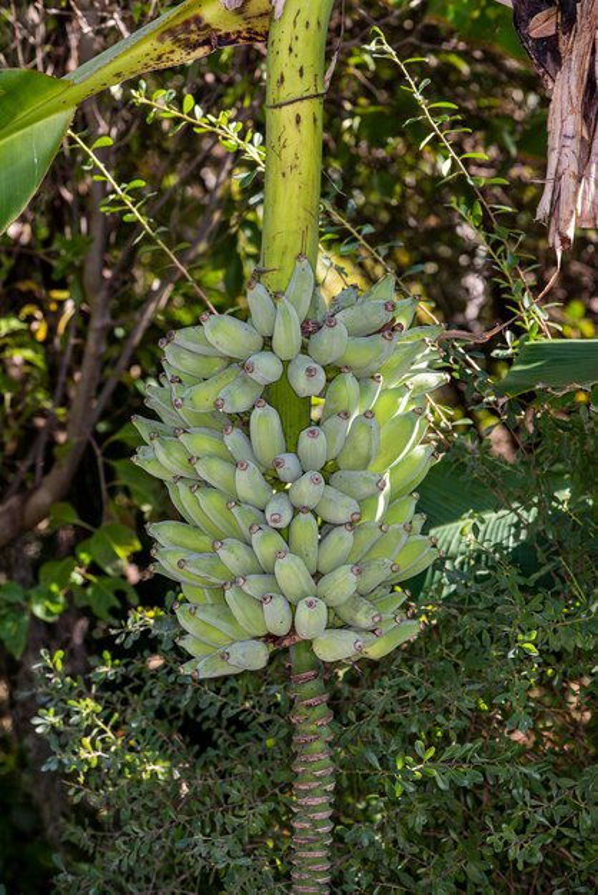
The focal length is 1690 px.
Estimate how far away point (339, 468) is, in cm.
223.7
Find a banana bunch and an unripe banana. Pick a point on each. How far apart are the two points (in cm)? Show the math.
Banana bunch: at (305, 491), depth ≈ 213.9 cm
Unripe banana: at (266, 433), depth ≈ 216.9 cm
Offset in the image plane ≈ 8.8 cm
Depth offset = 216.9 - 213.9 = 3.0 cm
Distance = √(offset in the image plane² + depth offset²) = √(8.8² + 3.0²) = 9.3 cm
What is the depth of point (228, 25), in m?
2.29
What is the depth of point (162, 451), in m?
2.25
